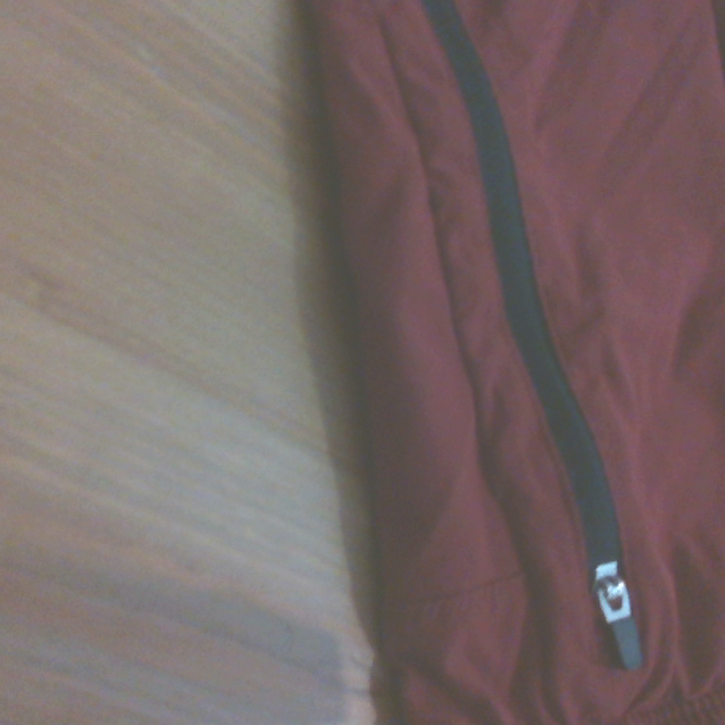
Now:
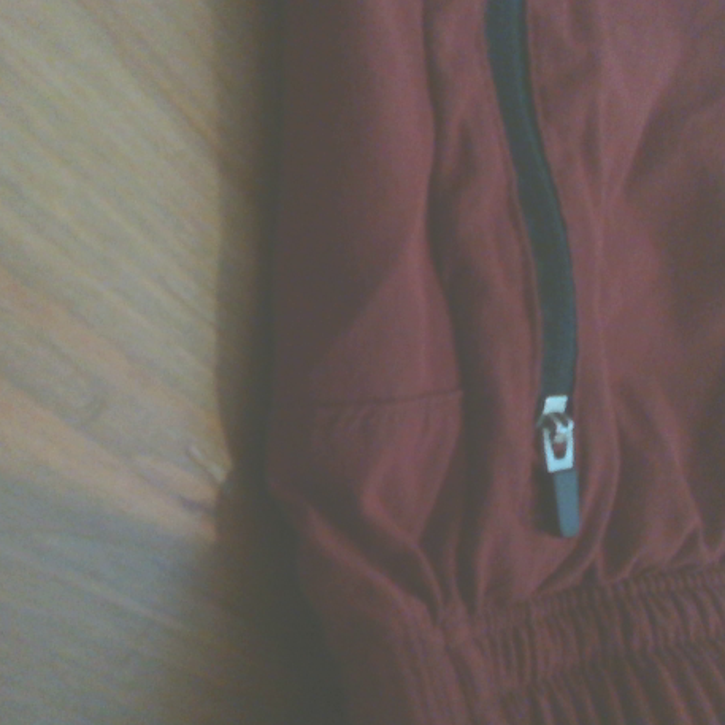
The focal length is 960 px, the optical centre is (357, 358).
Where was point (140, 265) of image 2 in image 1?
[301, 549]
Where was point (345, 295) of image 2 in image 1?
[435, 536]
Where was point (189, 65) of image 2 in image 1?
[312, 415]
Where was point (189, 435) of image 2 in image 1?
[351, 647]
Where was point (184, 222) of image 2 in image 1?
[325, 512]
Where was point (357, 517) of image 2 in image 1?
[473, 683]
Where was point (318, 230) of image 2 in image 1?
[410, 496]
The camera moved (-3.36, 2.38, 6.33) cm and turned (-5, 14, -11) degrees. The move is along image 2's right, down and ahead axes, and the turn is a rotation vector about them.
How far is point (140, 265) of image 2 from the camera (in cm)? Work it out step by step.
In image 1: (301, 549)
Lens distortion: small
With the camera's turn undone = (301, 549) rotated by (5, -14, 11) degrees = (32, 433)
Parallax in y = 433 - 265 = 168 px
Pixels from centre = 433 - 358 = 75 px
Depth = (focal length · move down - pixels from centre · move ahead) / parallax = (960 · 2.38 - 75 · 6.33) / 168 = (2284.8 - 474.75) / 168 = 1810.05 / 168 = 10.8 cm
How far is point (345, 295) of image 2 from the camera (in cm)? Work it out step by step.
In image 1: (435, 536)
Lens distortion: small
With the camera's turn undone = (435, 536) rotated by (5, -14, 11) degrees = (173, 441)
Parallax in x = 173 - 345 = -172 px
Pixels from centre = 173 - 357 = -184 px
Depth = (focal length · move right - pixels from centre · move ahead) / parallax = (960 · (-3.36) - (-184) · 6.33) / (-172) = (-3225.6 - (-1164.72)) / (-172) = -2060.88 / (-172) = 12.0 cm
